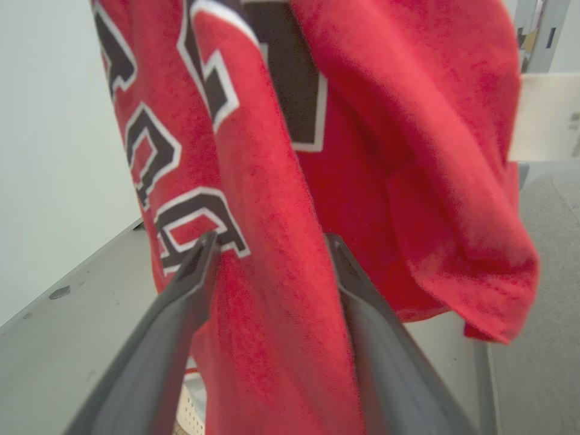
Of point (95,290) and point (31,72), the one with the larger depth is point (95,290).
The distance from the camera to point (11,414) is 51.1 cm.
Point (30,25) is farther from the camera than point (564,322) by 25.7 cm.
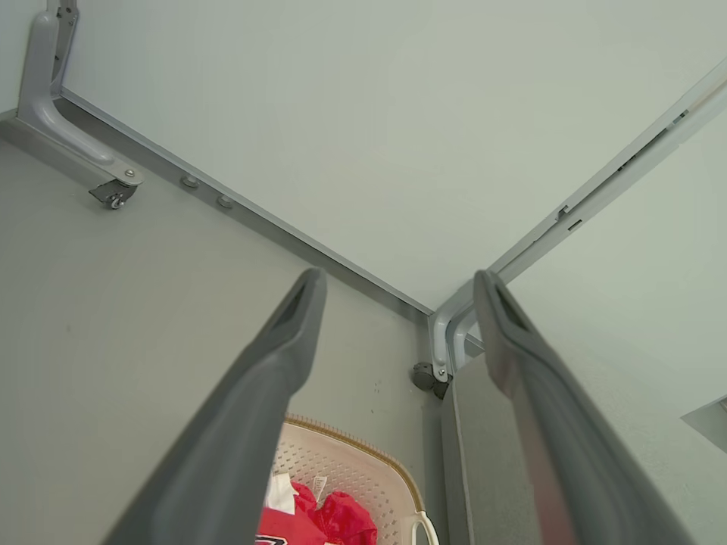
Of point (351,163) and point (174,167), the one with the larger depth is point (174,167).
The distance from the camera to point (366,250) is 88.2 cm.
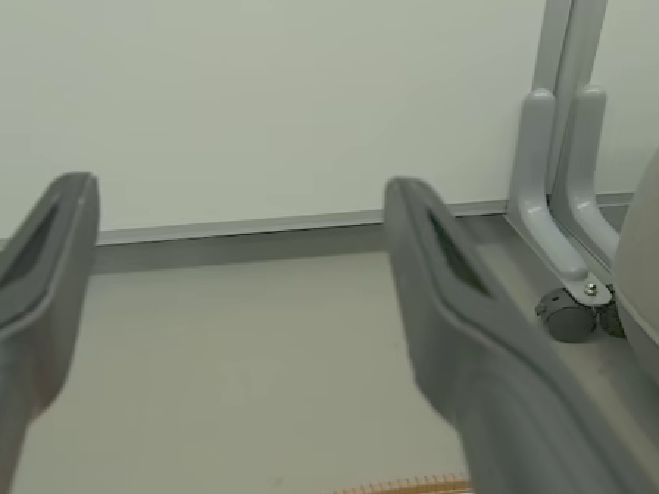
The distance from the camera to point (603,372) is 84.9 cm.
